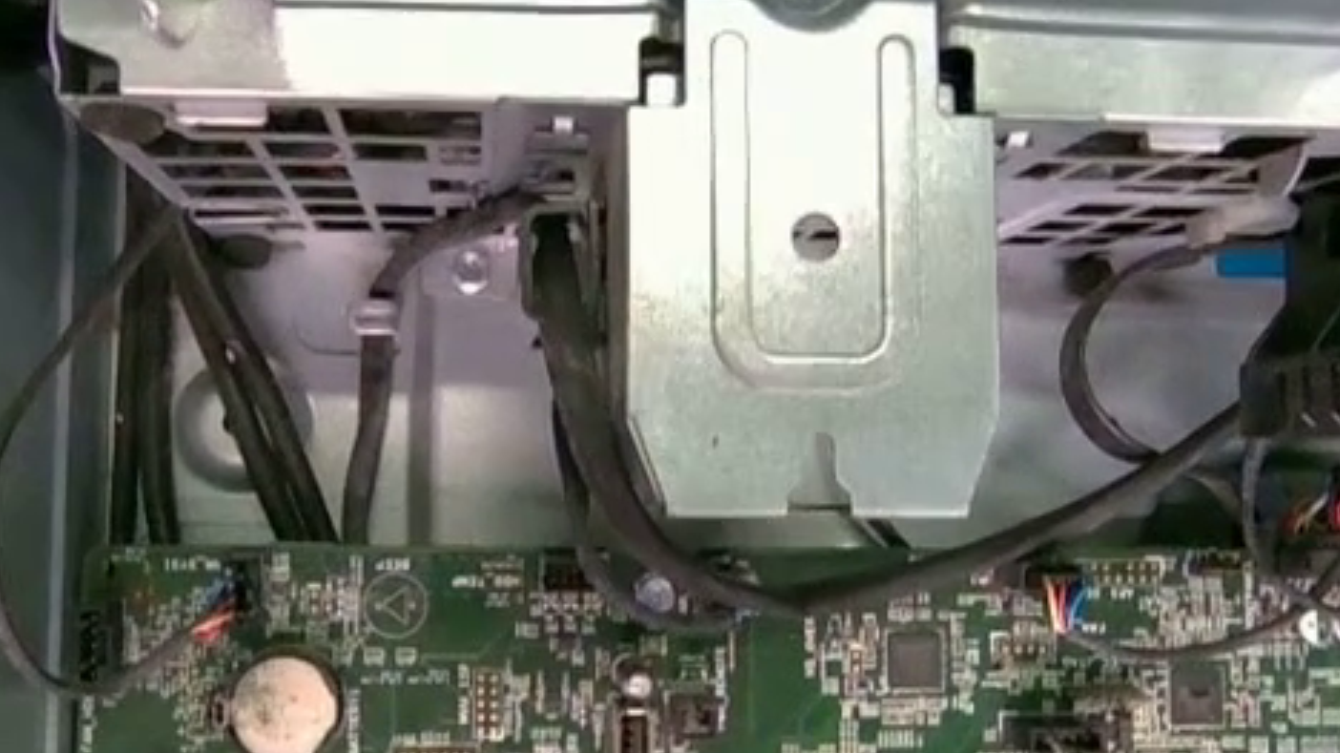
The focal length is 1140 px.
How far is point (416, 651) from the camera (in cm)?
22.0
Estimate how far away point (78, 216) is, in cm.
21.5
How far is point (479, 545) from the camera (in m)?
0.23
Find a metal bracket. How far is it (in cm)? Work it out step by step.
Pixel: (808, 201)
Opposite edges: (625, 183), (992, 183)
Apparent span = 992 - 625 = 367 px
Actual span ≈ 4.8 cm
Distance from the camera = focal length · actual span / apparent span = 1140 · 4.8 / 367 = 14.9 cm
